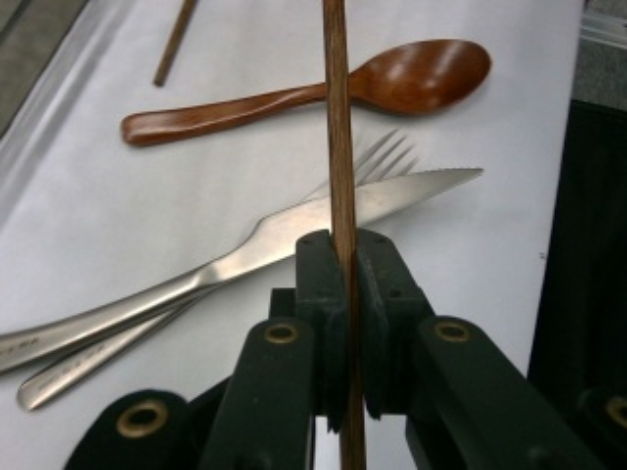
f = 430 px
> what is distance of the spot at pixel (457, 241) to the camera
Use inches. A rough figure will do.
8 inches
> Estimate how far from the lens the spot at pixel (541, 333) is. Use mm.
212 millimeters
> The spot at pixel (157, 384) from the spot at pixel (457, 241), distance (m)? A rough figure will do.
0.14 meters
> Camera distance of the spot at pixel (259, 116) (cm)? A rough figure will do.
21 centimeters
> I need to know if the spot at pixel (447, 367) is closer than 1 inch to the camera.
Nope
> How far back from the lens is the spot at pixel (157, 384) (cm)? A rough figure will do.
17 centimeters
